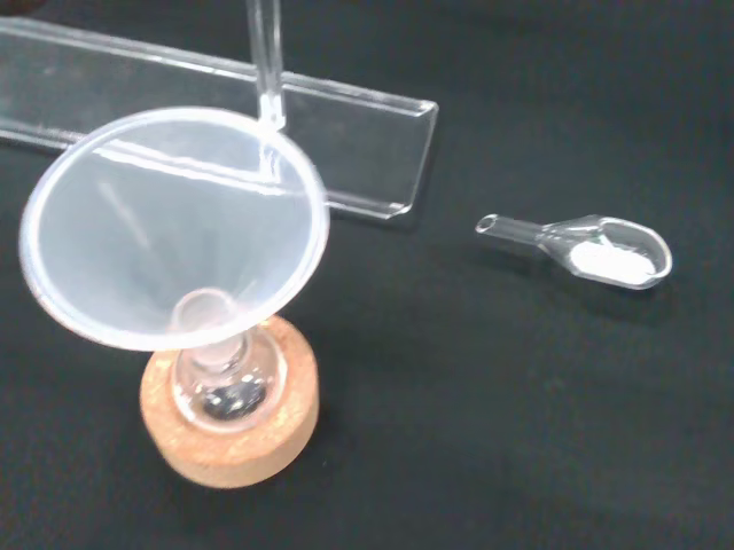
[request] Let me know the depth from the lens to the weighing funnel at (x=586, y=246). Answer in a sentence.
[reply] I'd say 0.400 metres.
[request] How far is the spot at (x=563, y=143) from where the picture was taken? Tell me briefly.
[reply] Around 0.459 metres.
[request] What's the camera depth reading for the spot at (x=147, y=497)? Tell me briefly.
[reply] Depth: 0.320 metres.
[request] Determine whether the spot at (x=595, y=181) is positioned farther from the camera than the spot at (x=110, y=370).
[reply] Yep
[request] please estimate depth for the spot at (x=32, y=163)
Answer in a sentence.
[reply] The camera is 0.428 metres from the spot at (x=32, y=163).
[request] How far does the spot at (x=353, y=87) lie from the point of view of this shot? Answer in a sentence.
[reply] Its depth is about 0.479 metres.
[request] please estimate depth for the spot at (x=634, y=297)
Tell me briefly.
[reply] Roughly 0.390 metres.
